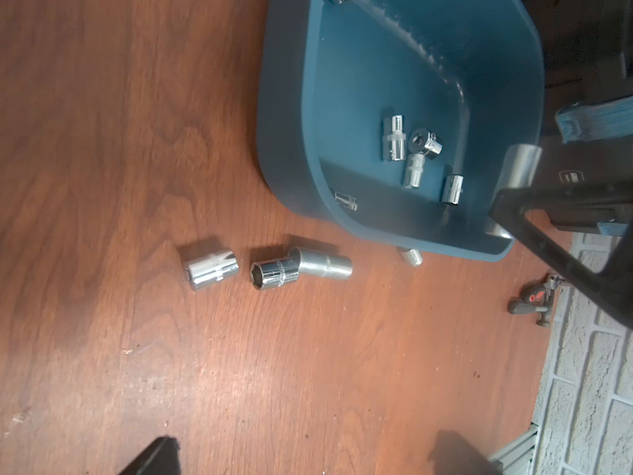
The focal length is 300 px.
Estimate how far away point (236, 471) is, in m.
0.206
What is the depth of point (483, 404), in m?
0.457
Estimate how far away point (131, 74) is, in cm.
13.9
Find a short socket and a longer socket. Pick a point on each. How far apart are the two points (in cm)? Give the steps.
Short socket: pixel (210, 268), depth ≈ 15.8 cm
Longer socket: pixel (326, 265), depth ≈ 20.5 cm
Gap across the image ≈ 6.3 cm
Depth gap = 20.5 − 15.8 = 4.7 cm
Distance = √(gap across the image² + depth gap²) = √(6.3² + 4.7²) = 7.9 cm
